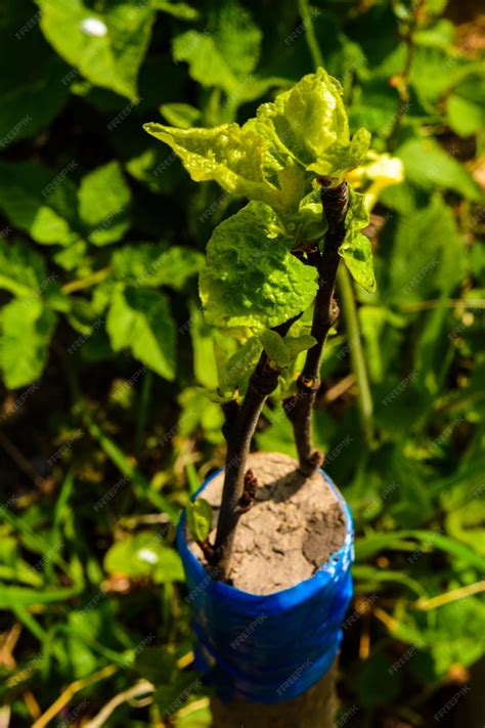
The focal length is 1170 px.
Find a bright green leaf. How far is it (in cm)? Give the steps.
Position in the image: (222, 158)
Edge pixels: (145, 124), (278, 190)
Apparent size = √((278 - 145)² + (190 - 124)²) = 148 px
Physical size ≈ 3.5 cm
Depth = focal length × physical size / apparent size = 1170 × 3.5 / 148 = 27.7 cm
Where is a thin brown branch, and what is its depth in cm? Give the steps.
Position in the image: (318, 326)
Edge pixels: (300, 469), (339, 184)
Apparent size = √((339 - 300)² + (469 - 184)²) = 288 px
Physical size ≈ 7.5 cm
Depth = focal length × physical size / apparent size = 1170 × 7.5 / 288 = 30.5 cm
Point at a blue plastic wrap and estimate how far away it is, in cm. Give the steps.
Position in the image: (269, 626)
Edge pixels: (195, 658), (351, 587)
Apparent size = √((351 - 195)² + (658 - 587)²) = 171 px
Physical size ≈ 5.1 cm
Depth = focal length × physical size / apparent size = 1170 × 5.1 / 171 = 34.9 cm
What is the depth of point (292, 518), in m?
0.363
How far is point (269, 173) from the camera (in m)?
0.280
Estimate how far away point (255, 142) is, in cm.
27.3
